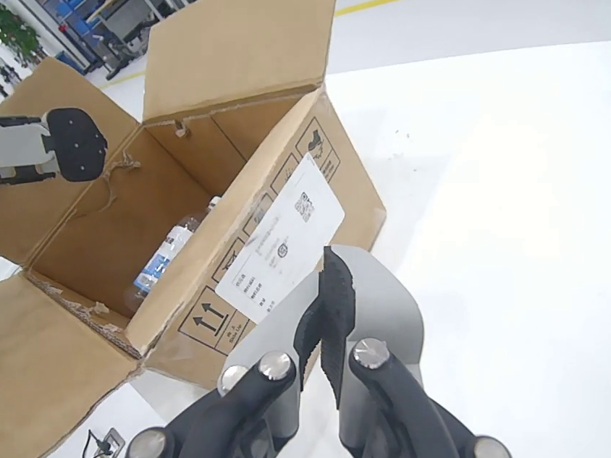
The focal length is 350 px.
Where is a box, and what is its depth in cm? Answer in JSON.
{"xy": [203, 108], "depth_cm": 34.6}
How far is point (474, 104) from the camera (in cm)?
40.8
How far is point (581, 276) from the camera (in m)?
0.260
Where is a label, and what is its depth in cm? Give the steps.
Pixel: (302, 219)
Edges: (241, 311), (328, 184)
Size in pixels = √((328 - 241)² + (311 - 184)²) = 154 px
Real size ≈ 12.5 cm
Depth = focal length × real size / size in pixels = 350 × 12.5 / 154 = 28.4 cm
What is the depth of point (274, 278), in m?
0.269
